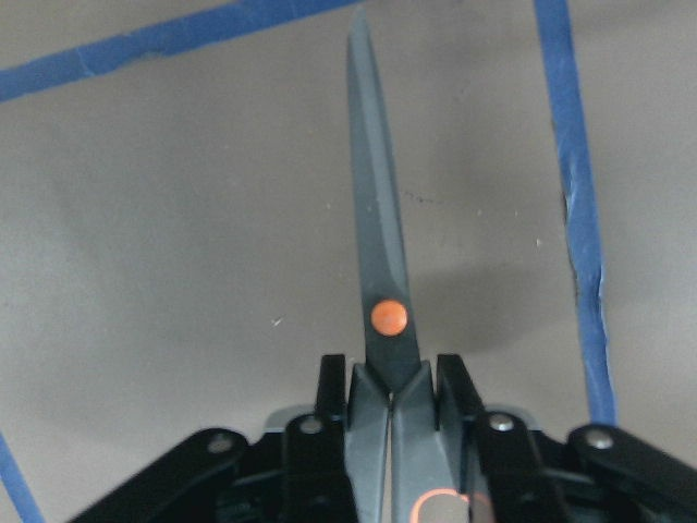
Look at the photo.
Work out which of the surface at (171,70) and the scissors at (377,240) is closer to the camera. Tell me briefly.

the scissors at (377,240)

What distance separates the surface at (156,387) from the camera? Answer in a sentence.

The surface at (156,387) sits about 0.194 meters away.

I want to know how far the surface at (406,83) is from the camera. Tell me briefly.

0.161 meters from the camera.

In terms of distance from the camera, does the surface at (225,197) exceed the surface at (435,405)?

Yep

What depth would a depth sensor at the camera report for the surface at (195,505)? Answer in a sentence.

I'd estimate 0.093 meters.

